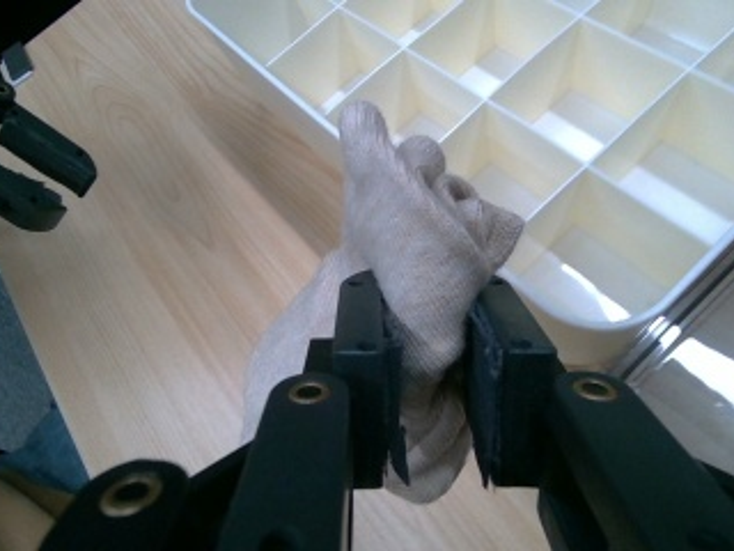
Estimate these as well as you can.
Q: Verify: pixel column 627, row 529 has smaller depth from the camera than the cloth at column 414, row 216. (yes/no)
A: yes
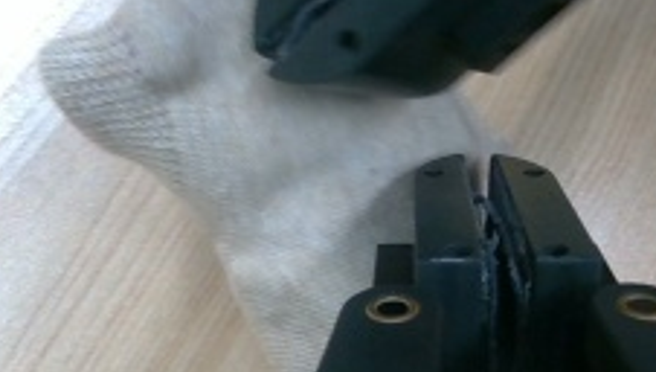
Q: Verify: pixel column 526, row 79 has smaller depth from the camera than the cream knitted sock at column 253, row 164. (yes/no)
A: no
